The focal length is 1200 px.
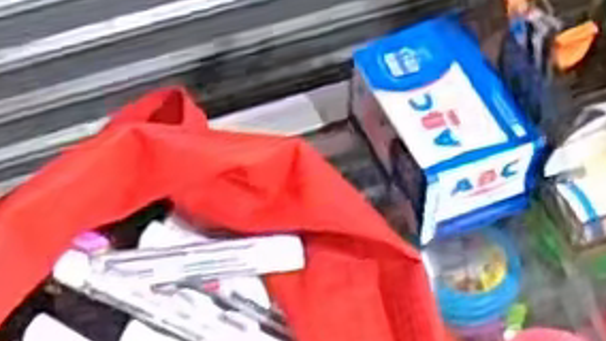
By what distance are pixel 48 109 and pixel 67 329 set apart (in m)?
0.64

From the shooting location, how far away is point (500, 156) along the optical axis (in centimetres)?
56.7

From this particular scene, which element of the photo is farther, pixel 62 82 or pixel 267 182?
pixel 62 82

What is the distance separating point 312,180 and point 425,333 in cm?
7.1

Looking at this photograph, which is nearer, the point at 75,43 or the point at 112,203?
the point at 112,203

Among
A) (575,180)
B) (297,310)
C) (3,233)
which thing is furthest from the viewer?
(575,180)

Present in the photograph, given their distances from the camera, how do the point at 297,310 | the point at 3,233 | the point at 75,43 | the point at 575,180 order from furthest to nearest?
the point at 75,43 → the point at 575,180 → the point at 297,310 → the point at 3,233

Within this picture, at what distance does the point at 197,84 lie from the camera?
3.863 ft

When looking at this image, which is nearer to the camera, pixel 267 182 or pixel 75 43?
pixel 267 182

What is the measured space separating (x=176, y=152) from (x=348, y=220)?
0.228ft

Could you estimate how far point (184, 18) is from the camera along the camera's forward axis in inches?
40.97

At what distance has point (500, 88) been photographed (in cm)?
58.1

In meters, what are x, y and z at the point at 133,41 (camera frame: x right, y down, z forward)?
(-0.148, -0.112, 1.041)

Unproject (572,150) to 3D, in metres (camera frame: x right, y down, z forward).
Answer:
(0.129, -0.010, 0.585)

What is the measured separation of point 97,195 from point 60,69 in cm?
61.2

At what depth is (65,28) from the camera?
3.290ft

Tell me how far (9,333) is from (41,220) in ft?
0.22

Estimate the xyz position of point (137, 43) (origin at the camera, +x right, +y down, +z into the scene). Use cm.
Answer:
(-14.4, -11.1, 104.5)

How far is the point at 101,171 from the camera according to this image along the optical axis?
1.462 feet

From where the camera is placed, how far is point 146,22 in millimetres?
1026

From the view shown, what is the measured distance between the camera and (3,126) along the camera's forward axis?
1076 mm

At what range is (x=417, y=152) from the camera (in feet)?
1.84

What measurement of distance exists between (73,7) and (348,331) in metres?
0.60
